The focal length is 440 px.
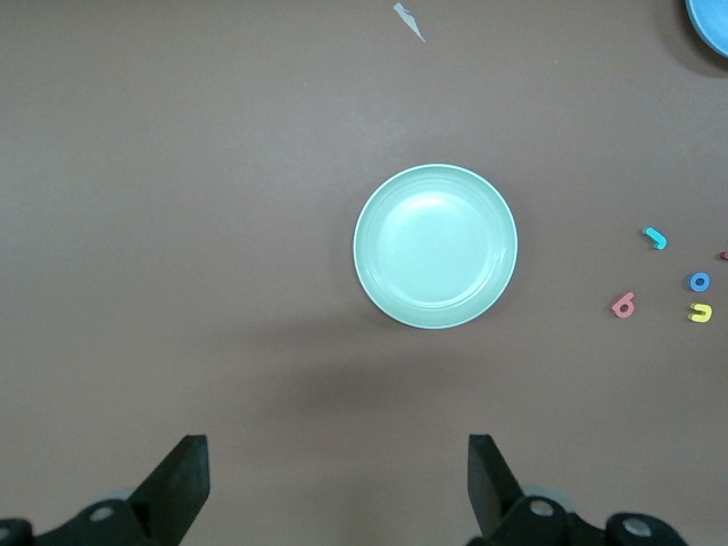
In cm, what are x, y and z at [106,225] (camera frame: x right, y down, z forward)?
(-32.3, -6.5, 54.1)

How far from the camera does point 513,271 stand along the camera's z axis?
55.8 centimetres

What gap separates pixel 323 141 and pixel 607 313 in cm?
42.2

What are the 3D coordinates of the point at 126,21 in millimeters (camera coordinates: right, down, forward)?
(-280, -300, 509)

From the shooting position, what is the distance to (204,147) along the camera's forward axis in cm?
53.0

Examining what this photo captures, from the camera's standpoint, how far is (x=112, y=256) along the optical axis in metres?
0.546

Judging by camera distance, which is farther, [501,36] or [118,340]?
[118,340]

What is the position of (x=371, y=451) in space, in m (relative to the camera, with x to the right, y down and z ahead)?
(0.005, 0.231, 0.587)

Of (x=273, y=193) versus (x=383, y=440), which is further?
(x=383, y=440)

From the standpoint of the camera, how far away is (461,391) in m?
0.578

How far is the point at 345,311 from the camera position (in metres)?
0.561

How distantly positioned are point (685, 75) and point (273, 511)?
764 millimetres

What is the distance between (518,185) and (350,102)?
0.228 meters

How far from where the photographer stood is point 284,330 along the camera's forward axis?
56.3 centimetres

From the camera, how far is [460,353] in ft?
1.873

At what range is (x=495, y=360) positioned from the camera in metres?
0.573

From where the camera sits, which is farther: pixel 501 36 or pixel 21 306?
pixel 21 306

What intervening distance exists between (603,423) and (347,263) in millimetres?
405

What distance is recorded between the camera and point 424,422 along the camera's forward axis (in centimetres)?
58.3

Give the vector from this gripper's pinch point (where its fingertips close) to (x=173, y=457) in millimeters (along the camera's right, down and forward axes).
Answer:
(-48, -8, -33)

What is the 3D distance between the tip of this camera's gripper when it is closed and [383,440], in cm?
45.0

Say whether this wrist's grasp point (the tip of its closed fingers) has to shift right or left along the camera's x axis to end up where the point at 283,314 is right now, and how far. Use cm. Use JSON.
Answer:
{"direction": "left", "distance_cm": 9.6}

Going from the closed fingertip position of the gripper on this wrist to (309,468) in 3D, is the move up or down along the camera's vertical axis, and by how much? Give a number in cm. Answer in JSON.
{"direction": "down", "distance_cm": 19.3}

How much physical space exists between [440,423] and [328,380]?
6.31 inches

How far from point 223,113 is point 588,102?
441 mm
